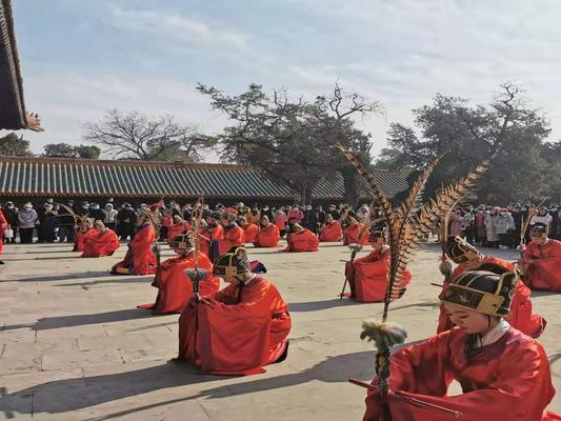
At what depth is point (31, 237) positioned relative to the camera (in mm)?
24045

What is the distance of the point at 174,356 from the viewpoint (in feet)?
20.8

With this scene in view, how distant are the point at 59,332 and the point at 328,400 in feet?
13.0

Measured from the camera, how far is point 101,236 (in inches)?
703

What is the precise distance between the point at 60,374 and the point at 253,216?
17.3 metres

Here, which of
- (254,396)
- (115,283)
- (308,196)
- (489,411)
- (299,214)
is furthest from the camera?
(308,196)

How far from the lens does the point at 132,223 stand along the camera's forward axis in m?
24.6

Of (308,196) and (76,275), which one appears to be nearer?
(76,275)

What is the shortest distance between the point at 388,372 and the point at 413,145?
31681mm

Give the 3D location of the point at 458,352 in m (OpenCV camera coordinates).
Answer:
(0.89, 0.71, 3.19)

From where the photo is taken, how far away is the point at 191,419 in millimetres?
4476

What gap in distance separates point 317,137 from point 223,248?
16108mm

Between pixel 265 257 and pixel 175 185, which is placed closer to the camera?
pixel 265 257

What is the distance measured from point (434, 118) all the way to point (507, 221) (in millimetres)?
13254

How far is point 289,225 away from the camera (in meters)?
23.5

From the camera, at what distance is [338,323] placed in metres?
7.96

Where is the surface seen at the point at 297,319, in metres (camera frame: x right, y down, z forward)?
(0.22, 1.39, 8.32)

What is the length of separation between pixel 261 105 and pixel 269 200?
15.8ft

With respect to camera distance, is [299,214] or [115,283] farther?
[299,214]

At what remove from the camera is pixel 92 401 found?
16.3ft

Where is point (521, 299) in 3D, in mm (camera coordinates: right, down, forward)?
(2388, 883, 6272)

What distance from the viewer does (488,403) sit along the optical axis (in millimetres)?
2789

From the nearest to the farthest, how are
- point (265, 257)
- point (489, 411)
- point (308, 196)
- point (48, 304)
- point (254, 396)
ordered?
point (489, 411) → point (254, 396) → point (48, 304) → point (265, 257) → point (308, 196)
